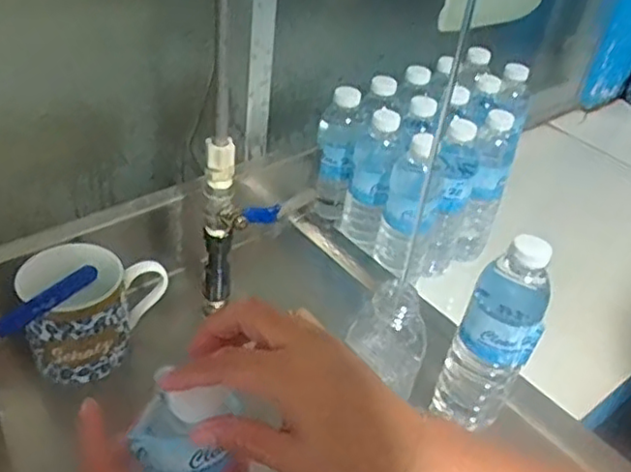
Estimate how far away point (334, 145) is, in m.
0.788
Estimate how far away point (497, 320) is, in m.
0.541
